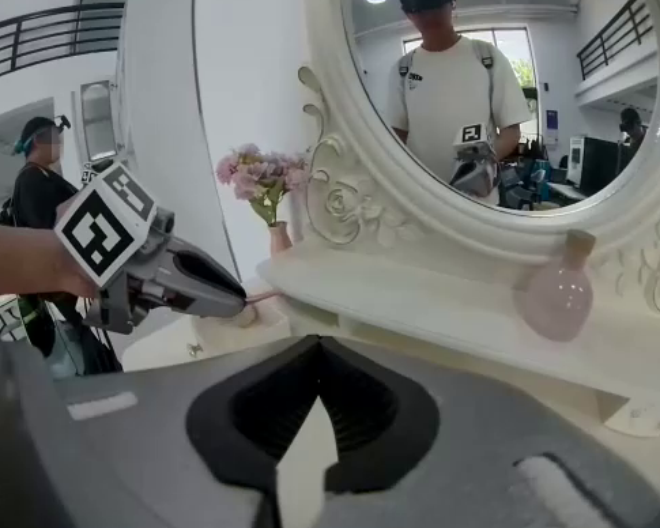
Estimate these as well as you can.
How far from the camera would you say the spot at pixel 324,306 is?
0.269 m
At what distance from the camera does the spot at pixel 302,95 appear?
0.273 m
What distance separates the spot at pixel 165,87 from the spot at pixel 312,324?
0.854 m
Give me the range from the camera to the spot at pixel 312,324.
0.354 m
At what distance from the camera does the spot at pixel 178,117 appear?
0.493 m
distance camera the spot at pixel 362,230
0.333 m
